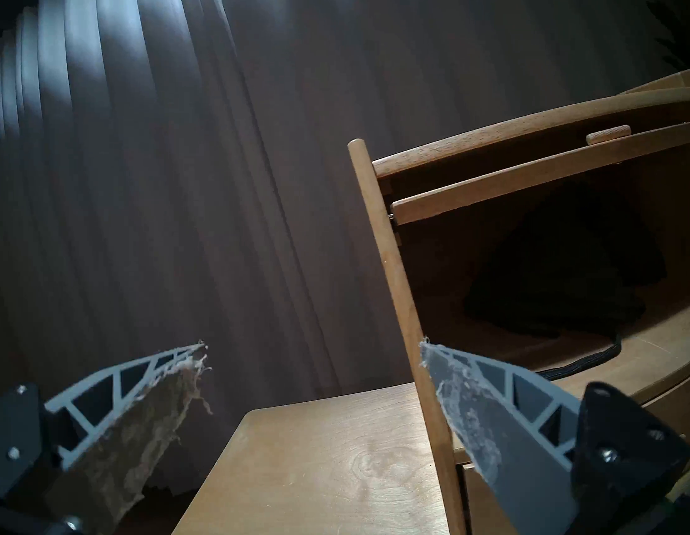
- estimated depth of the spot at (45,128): 108 cm
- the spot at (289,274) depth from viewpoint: 109 cm
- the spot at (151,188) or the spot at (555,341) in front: The spot at (555,341)
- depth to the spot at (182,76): 101 cm
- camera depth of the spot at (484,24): 90 cm
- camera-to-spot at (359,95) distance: 100 cm
